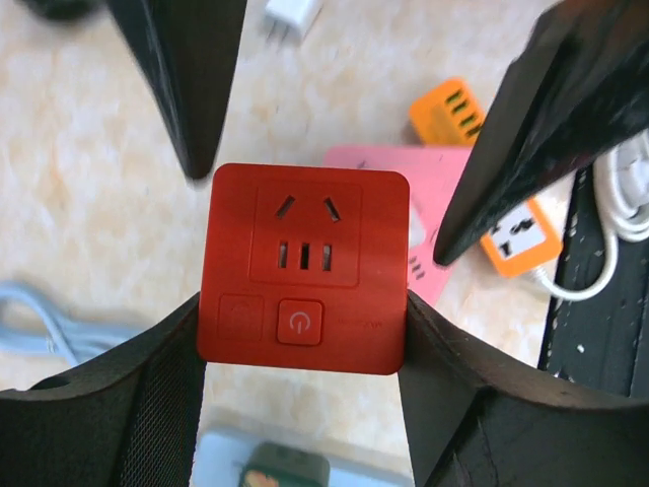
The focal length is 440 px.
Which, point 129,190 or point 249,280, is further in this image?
point 129,190

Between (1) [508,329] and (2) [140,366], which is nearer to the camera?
(2) [140,366]

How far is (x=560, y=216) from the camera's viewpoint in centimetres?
37.1

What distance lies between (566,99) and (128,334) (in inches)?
14.26

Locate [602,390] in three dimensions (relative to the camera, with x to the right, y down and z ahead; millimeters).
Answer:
(216, 114, 348)

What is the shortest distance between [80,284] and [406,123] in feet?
1.070

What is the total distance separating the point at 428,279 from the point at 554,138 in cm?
24.9

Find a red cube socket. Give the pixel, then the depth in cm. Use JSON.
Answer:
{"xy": [304, 266], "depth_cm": 12.7}

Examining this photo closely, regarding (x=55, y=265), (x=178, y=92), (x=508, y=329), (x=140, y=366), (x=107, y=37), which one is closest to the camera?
(x=140, y=366)

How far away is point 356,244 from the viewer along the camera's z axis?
126 mm

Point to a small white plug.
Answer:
(294, 12)

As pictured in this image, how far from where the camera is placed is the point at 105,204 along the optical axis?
1.297 feet

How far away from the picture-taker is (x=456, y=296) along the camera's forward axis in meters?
0.367

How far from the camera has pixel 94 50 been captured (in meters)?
0.418

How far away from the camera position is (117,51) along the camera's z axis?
0.416 metres

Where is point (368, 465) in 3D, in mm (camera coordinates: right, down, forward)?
(35, 178, 353)

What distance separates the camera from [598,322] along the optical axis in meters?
0.355

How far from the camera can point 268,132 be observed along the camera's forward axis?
39.6 centimetres

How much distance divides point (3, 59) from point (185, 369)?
479mm
